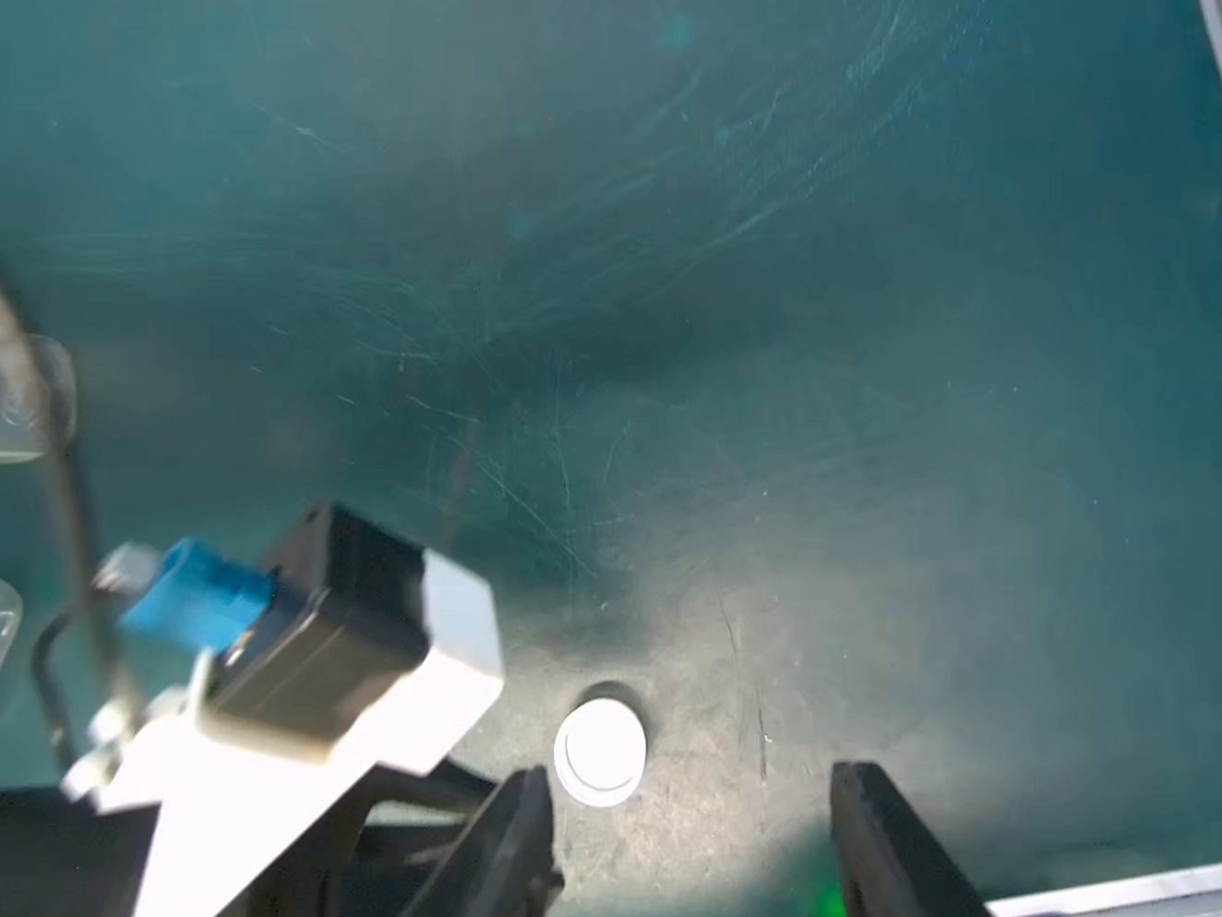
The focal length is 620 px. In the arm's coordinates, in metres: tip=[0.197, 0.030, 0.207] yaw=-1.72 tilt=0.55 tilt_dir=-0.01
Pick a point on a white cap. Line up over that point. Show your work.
White cap: at (602, 745)
Where the gripper would land: (721, 607)
Error right in the picture: about -0.056 m
Error up in the picture: about -0.062 m
Picture right, in the arm's axes = (cos(yaw), sin(yaw)) = (cos(-1.72), sin(-1.72)) = (-0.149, -0.989)
Picture up, in the arm's axes = (-sin(yaw), cos(yaw)) = (0.989, -0.149)
Move = error right * picture right + error up * picture up = -0.056 * (-0.149, -0.989) + (-0.062) * (0.989, -0.149) = (-0.053, 0.065) m
Goal = tip + move = (0.197, 0.030) + (-0.053, 0.065) = (0.144, 0.095) m
Length of the move = sqrt((-0.053)^2 + 0.065^2) = 0.084 m
Already lined up (within 0.02 m)? 0.084 >= 0.02, so no
